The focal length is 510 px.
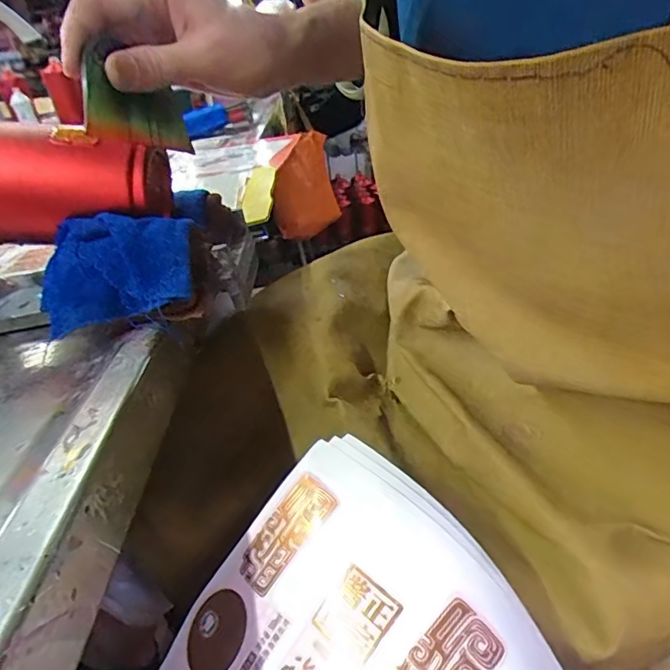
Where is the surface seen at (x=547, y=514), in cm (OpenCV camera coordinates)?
(11.4, 9.6, 27.3)

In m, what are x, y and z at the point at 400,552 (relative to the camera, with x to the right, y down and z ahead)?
(0.032, 0.107, 0.250)

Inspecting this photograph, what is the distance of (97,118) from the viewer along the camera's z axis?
0.274 meters

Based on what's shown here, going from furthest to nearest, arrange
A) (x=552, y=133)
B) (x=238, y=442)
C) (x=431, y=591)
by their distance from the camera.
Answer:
(x=238, y=442) > (x=431, y=591) > (x=552, y=133)

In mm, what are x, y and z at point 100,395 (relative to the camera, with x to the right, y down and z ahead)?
(-124, 32, 268)

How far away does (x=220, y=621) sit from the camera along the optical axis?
0.260 metres

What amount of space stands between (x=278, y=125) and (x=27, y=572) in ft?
4.256

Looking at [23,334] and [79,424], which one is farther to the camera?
[23,334]

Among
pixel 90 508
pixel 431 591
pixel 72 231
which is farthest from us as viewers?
pixel 72 231

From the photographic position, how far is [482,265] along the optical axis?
229 millimetres

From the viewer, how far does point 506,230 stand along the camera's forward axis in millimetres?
189

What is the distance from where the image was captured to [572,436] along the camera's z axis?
29.5cm

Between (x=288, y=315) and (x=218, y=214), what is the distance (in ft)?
0.320

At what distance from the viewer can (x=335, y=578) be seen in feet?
0.801

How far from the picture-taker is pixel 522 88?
0.135 m

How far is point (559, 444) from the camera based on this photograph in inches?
11.67

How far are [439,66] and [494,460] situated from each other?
214 millimetres

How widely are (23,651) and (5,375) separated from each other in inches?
7.77

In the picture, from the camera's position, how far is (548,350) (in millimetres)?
244

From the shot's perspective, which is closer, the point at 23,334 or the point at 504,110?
the point at 504,110

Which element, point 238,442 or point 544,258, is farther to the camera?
point 238,442

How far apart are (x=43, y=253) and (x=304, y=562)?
0.438 meters

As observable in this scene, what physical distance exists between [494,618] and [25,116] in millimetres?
2042
